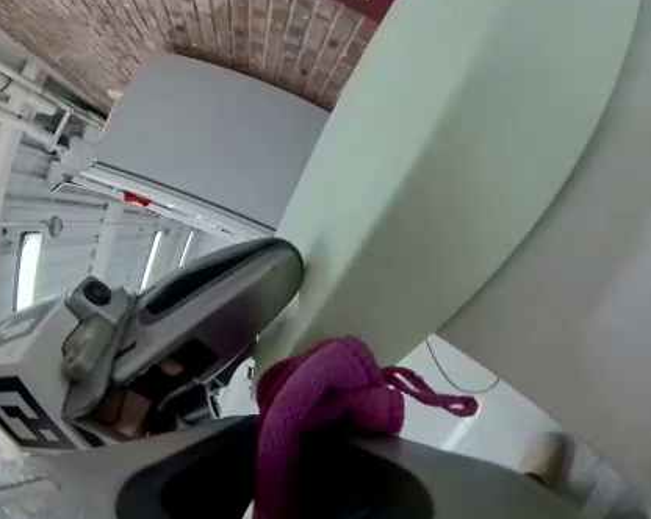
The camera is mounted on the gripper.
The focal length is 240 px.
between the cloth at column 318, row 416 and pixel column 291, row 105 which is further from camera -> Pixel column 291, row 105
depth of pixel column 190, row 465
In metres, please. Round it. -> 0.04 metres
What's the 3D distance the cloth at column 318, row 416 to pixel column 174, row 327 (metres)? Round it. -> 0.07 metres
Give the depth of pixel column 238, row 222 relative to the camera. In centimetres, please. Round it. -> 79 centimetres
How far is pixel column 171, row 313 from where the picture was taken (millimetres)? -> 95 millimetres
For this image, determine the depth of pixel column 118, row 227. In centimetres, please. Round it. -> 269 centimetres
